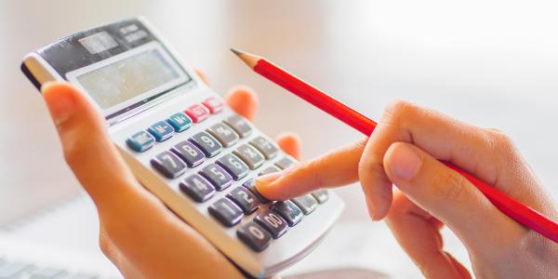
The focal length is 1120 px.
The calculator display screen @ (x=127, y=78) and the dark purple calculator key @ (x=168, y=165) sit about 6 centimetres from each other.
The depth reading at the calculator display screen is 53 centimetres.
